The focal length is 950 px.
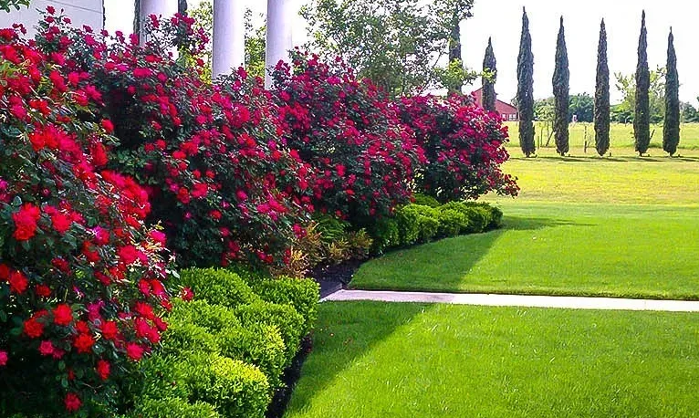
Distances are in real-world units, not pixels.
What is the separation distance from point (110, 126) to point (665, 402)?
355cm

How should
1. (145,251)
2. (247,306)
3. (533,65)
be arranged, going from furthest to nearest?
(533,65), (247,306), (145,251)

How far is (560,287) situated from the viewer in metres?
9.64

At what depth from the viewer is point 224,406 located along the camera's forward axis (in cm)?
430

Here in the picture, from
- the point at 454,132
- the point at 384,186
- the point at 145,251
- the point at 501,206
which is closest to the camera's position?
the point at 145,251

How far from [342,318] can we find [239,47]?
7093 millimetres

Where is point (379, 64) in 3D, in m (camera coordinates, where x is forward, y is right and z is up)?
(27.69, 0.86, 4.23)

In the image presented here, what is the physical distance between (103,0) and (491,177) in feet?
24.4

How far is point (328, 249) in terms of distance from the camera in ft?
33.1

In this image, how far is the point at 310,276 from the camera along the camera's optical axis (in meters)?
9.62

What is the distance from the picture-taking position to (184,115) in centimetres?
676

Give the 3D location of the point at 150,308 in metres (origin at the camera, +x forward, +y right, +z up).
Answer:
(3.93, -0.83, -0.41)

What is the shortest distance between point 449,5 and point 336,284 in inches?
799

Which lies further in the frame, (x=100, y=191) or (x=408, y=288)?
(x=408, y=288)

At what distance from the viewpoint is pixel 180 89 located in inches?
272

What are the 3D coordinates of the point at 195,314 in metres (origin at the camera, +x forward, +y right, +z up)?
(5.33, -0.87, -0.59)

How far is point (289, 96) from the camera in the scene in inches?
463

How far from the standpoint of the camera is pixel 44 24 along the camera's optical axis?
21.4 ft

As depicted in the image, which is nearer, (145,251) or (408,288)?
(145,251)

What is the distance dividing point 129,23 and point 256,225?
12.8 meters

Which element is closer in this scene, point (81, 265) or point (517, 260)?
point (81, 265)

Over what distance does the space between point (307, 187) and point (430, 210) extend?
5.66 meters

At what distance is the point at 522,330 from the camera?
24.7 feet
